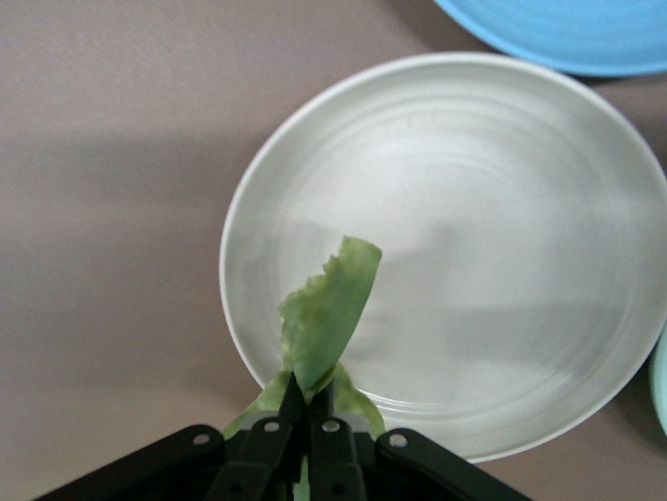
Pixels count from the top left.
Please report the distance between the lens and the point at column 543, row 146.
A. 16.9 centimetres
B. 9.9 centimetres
A.
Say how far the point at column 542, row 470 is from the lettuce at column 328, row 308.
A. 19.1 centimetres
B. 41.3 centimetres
A.
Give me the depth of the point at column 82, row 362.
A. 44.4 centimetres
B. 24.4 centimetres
B.
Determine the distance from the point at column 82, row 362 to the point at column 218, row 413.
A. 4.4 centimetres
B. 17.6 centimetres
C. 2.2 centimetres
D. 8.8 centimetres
D.
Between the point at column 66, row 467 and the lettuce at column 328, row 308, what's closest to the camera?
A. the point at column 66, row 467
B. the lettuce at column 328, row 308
B.
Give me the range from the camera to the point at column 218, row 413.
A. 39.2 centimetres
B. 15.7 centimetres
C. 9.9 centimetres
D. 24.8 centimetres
D.
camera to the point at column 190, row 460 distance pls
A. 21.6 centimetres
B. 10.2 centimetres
B.
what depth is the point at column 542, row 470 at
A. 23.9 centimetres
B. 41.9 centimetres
A.
